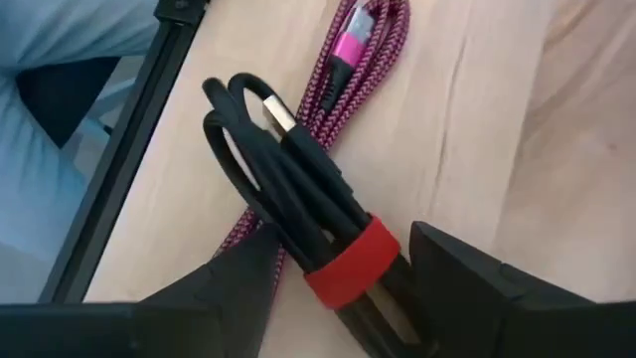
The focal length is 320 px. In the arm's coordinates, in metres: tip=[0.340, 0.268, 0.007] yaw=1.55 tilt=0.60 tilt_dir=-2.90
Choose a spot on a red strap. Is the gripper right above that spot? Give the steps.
Red strap: at (354, 266)
Going straight down, the gripper lands at: (346, 235)
Offset right in the picture ≈ 0.002 m
Offset up in the picture ≈ -0.009 m
Picture right, in the arm's axes = (cos(yaw), sin(yaw)) = (cos(1.55), sin(1.55)) = (0.021, 1.000)
Picture up, in the arm's axes = (-sin(yaw), cos(yaw)) = (-1.000, 0.021)
Move = offset right × picture right + offset up × picture up = 0.002 × (0.021, 1.000) + (-0.009) × (-1.000, 0.021) = (0.009, 0.002) m
New position = tip + move = (0.340, 0.268) + (0.009, 0.002) = (0.349, 0.270) m
Distance to move = √(0.009² + 0.002²) = 0.009 m
Lined up (within 0.02 m)? 0.009 < 0.02, so yes
